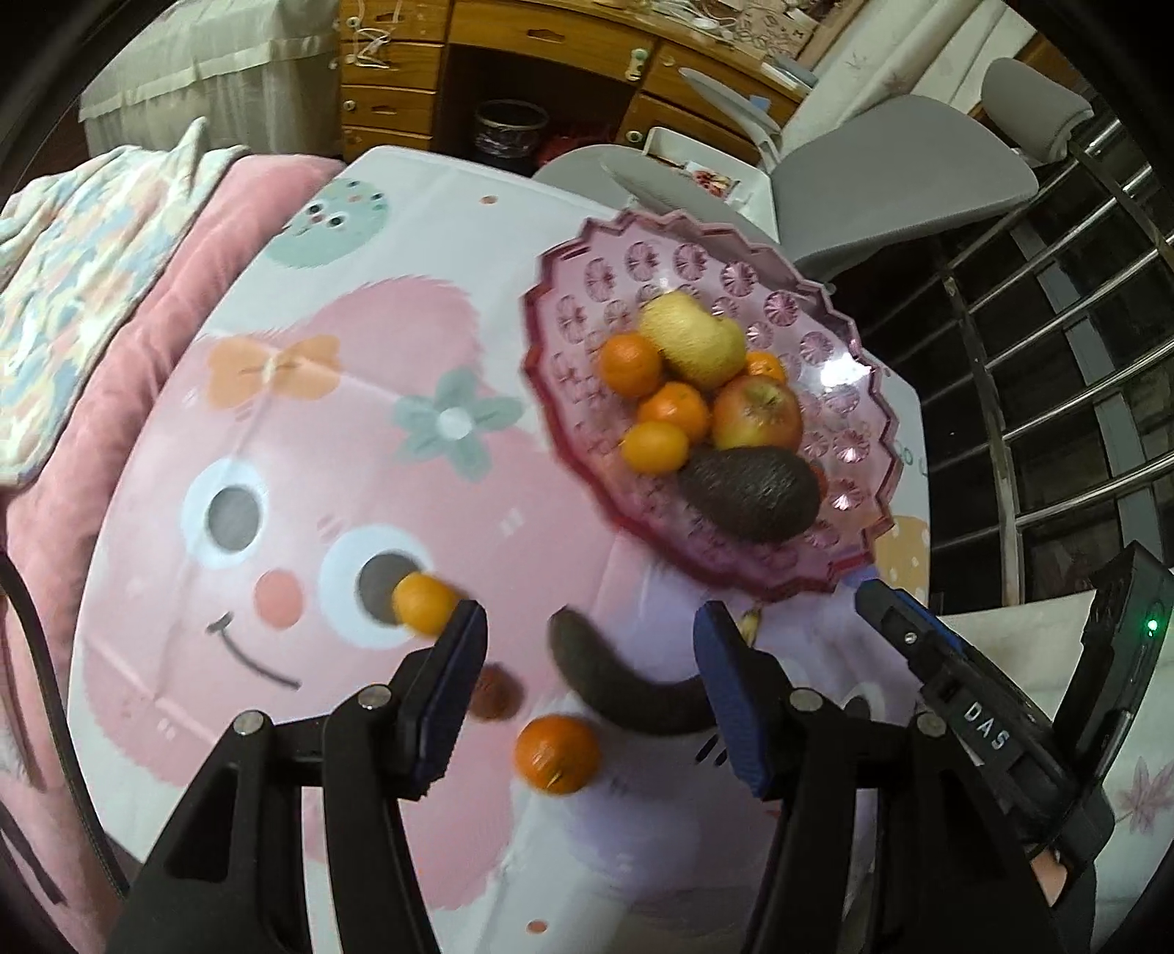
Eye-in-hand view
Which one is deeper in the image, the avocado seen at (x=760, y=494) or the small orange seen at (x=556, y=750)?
avocado
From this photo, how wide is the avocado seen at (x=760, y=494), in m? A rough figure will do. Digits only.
0.05
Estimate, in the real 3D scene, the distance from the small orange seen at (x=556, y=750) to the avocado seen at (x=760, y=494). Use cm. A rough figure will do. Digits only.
16
